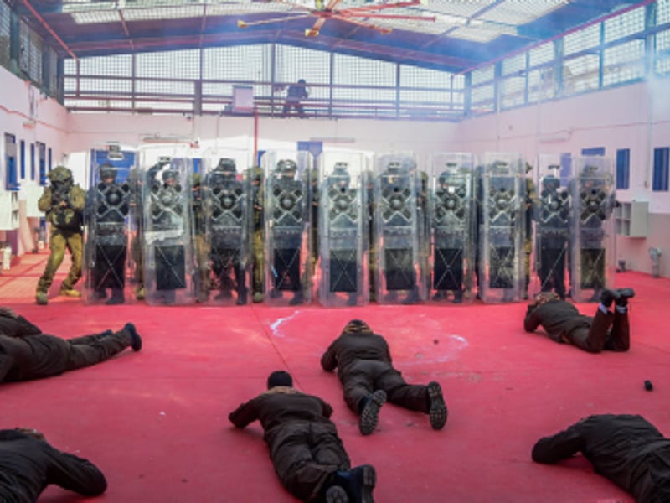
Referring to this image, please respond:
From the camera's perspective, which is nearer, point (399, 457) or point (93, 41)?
point (399, 457)

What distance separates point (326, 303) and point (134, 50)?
15.0 metres

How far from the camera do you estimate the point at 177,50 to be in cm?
2298

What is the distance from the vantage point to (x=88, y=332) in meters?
8.43

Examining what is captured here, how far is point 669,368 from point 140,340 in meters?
5.13

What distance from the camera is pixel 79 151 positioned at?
21997mm

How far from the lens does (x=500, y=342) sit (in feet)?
27.2

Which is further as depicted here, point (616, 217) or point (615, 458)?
point (616, 217)

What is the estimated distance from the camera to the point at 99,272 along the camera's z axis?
10.3 m

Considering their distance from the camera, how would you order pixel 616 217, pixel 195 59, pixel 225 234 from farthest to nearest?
pixel 195 59
pixel 616 217
pixel 225 234

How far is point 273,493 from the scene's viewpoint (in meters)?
4.17

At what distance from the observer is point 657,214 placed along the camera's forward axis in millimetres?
13939

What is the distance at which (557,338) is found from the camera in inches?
321

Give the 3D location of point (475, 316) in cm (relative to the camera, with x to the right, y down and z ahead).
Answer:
(183, 85, 983)

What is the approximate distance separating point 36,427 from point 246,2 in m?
15.0

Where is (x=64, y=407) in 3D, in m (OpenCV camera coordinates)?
(-2.02, 1.17, 5.59)

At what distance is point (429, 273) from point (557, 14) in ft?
29.2

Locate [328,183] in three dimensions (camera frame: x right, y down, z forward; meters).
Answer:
(-0.09, -0.95, 10.44)

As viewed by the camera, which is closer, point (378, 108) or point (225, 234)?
point (225, 234)

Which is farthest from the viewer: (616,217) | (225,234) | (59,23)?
(59,23)

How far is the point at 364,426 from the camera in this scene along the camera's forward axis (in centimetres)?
511

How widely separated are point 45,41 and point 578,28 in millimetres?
13255

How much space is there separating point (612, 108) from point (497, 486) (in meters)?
12.5
